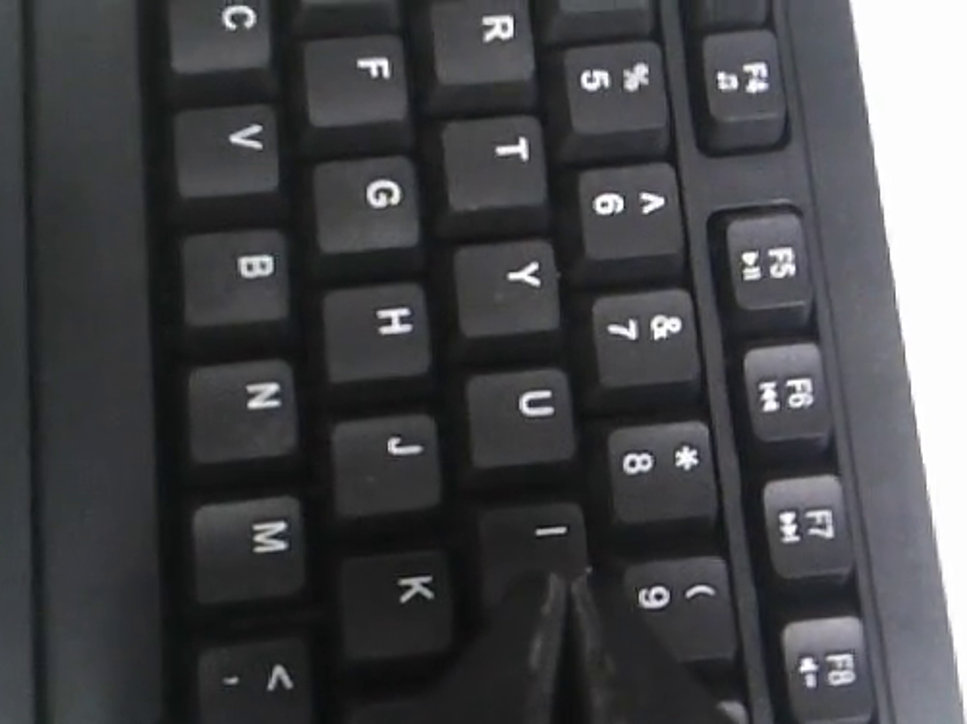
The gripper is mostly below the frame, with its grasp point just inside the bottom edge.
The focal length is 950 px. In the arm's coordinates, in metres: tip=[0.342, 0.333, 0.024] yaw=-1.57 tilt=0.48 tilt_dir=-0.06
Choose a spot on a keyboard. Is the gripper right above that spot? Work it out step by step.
Keyboard: at (433, 300)
Going straight down, the gripper lands at: (562, 680)
Offset right in the image ≈ -0.020 m
Offset up in the image ≈ 0.053 m
Image right, in the arm's axes = (cos(yaw), sin(yaw)) = (cos(-1.57), sin(-1.57)) = (0.001, -1.000)
Image up, in the arm's axes = (-sin(yaw), cos(yaw)) = (1.000, 0.001)
Move = offset right · image right + offset up · image up = -0.020 · (0.001, -1.000) + 0.053 · (1.000, 0.001) = (0.053, 0.020) m
Target = tip + move = (0.342, 0.333) + (0.053, 0.020) = (0.395, 0.353) m
Length of the move = √(0.053² + 0.020²) = 0.057 m
Lined up (within 0.02 m)? 0.057 ≥ 0.02, so no
